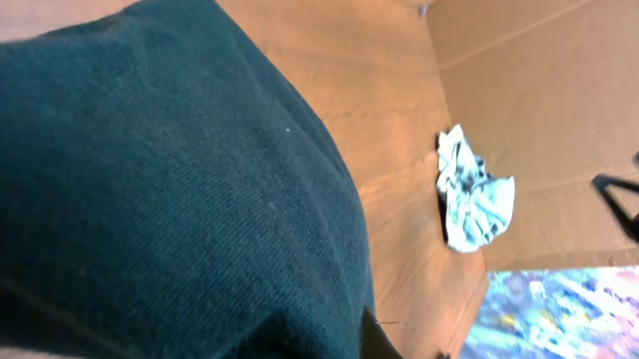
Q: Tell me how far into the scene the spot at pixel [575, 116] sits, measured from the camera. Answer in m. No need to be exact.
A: 0.73 meters.
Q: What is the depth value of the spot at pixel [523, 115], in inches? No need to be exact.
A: 31 inches.
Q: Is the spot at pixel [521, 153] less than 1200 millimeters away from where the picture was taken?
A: Yes.
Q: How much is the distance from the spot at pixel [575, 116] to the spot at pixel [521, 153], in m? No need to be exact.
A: 0.14 meters.
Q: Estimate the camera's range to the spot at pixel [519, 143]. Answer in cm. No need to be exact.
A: 81 centimeters.
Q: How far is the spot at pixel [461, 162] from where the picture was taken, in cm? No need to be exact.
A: 82 centimeters.
